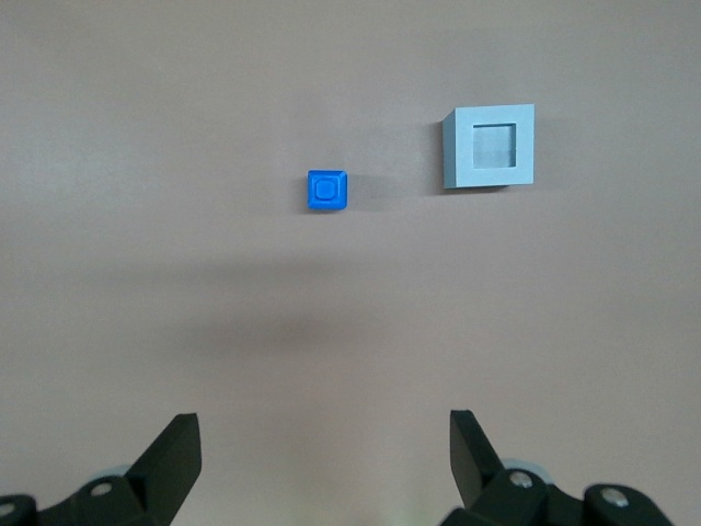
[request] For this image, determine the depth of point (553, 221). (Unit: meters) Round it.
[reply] about 0.58 metres
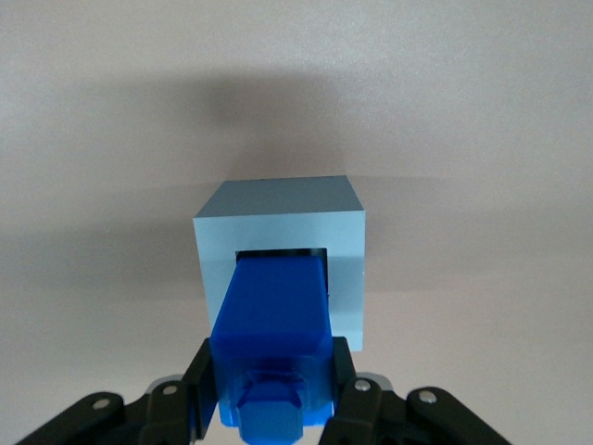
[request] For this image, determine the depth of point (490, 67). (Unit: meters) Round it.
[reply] about 0.24 metres
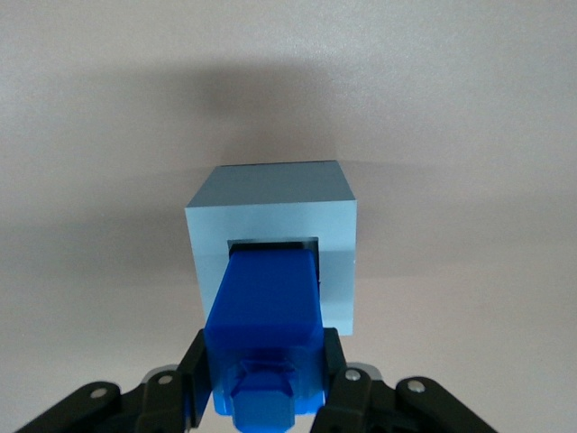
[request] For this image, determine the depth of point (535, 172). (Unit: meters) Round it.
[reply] about 0.26 metres
